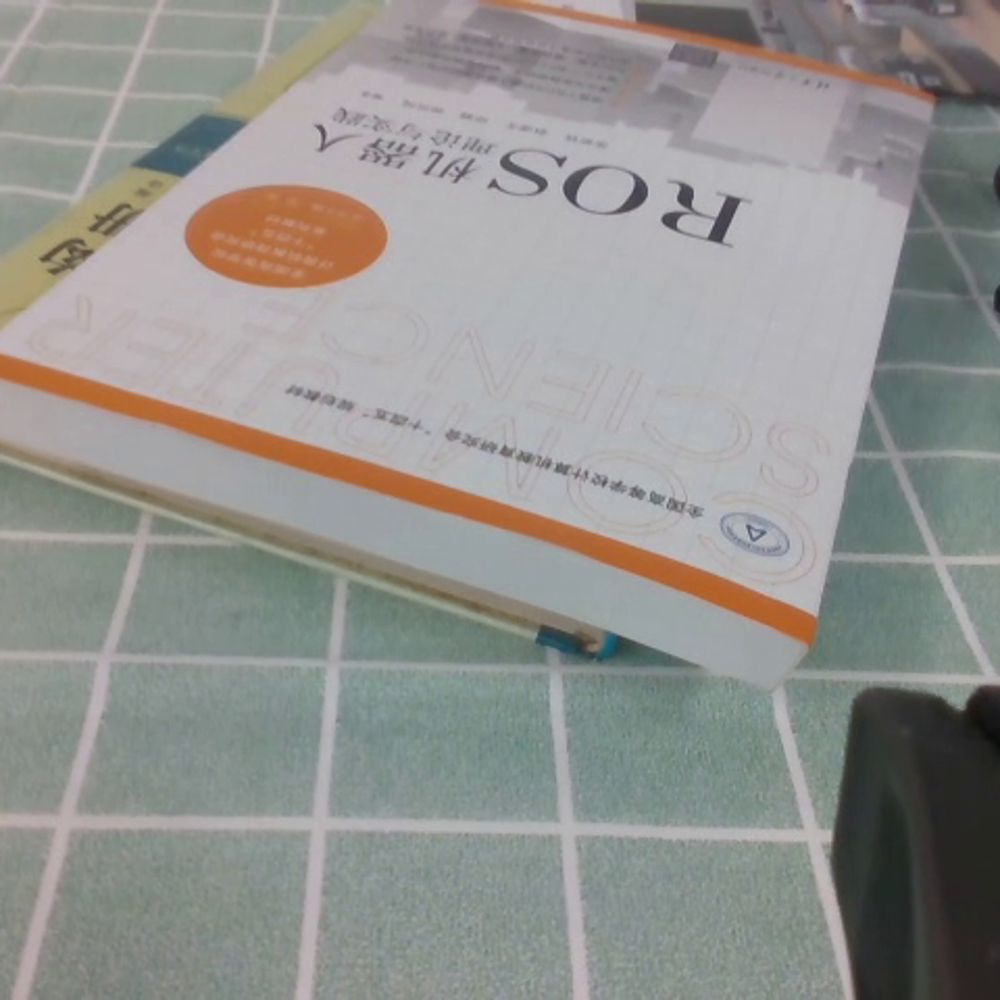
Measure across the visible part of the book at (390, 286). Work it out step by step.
True span ≈ 22.1 cm
Opposite edges: (70, 214), (863, 394)
Apparent span = √((863 - 70)² + (394 - 214)²) = 813 px
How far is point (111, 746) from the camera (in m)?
0.254
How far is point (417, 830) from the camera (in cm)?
23.9
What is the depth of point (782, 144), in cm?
39.3
